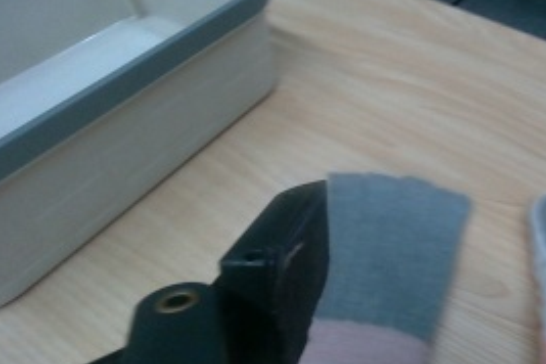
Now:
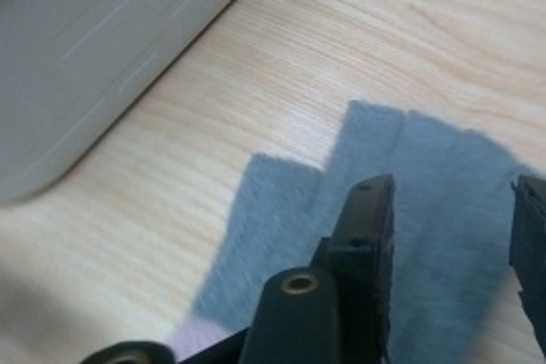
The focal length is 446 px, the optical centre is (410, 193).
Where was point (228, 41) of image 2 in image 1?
[174, 196]
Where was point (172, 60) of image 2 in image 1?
[127, 208]
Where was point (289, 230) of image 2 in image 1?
hidden
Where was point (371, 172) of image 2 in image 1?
hidden
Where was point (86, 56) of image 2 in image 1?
[58, 214]
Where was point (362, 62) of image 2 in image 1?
hidden
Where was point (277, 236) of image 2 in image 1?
out of view
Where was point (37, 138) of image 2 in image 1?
[5, 272]
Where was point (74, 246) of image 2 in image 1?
[13, 357]
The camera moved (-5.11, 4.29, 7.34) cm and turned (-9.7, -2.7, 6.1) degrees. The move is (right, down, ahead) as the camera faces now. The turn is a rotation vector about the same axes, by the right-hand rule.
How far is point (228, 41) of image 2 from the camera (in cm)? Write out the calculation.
In image 1: (174, 196)
Lens distortion: small
With the camera's turn undone = (174, 196) rotated by (9.7, 2.7, -6.1) degrees = (196, 145)
Disparity in y = 145 - 41 = 104 px
Pixels from centre = 145 - 193 = -48 px
Depth = (focal length * move down - pixels from centre * move ahead) / disparity = (446 * 4.29 - (-48) * 7.34) / 104 = (1913.34 - (-352.32)) / 104 = 2265.66 / 104 = 21.8 cm
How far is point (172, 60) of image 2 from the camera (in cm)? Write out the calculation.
In image 1: (127, 208)
Lens distortion: small
With the camera's turn undone = (127, 208) rotated by (9.7, 2.7, -6.1) degrees = (154, 161)
Disparity in y = 161 - 60 = 101 px
Pixels from centre = 161 - 193 = -32 px
Depth = (focal length * move down - pixels from centre * move ahead) / disparity = (446 * 4.29 - (-32) * 7.34) / 101 = (1913.34 - (-234.88)) / 101 = 2148.22 / 101 = 21.3 cm
